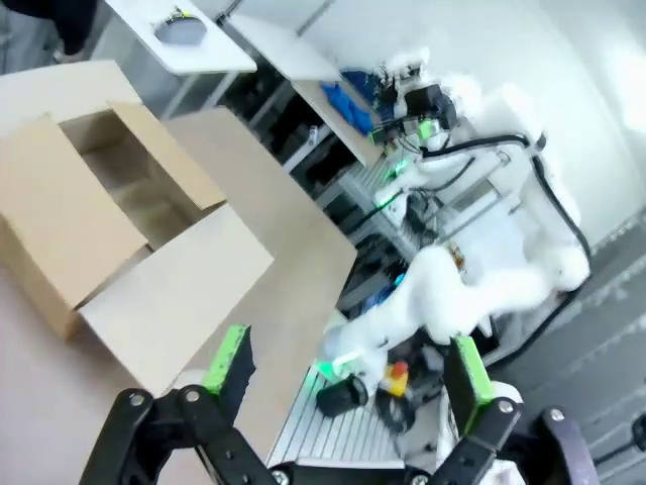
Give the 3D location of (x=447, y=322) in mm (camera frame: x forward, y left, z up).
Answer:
(689, -248, -149)

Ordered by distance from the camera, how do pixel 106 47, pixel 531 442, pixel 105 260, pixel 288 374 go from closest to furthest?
pixel 531 442
pixel 105 260
pixel 288 374
pixel 106 47

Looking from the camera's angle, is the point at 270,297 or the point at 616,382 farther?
the point at 616,382

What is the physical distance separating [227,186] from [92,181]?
1.459 ft

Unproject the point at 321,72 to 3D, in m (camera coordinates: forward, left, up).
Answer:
(2.162, 0.010, 1.124)

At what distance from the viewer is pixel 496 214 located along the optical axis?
1.762 meters

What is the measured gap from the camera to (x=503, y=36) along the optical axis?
2.253 meters

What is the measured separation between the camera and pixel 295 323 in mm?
727

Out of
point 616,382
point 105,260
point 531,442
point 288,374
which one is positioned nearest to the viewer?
point 531,442

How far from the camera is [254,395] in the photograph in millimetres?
561

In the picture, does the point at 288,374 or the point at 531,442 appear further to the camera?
the point at 288,374

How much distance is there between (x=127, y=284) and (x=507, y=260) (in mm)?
1831

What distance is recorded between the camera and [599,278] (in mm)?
2467

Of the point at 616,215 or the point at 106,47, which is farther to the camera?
the point at 616,215

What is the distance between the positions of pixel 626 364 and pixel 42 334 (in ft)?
9.622

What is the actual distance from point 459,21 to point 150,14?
229.0 cm

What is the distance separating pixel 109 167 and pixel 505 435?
69.4cm

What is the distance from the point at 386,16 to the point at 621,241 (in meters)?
2.792

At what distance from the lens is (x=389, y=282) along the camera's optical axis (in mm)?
2085

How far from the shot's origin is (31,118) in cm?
37.2

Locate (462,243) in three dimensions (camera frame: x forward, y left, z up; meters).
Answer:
(1.869, -0.750, 0.027)

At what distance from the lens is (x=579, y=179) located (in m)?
2.485

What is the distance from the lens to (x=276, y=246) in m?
0.824
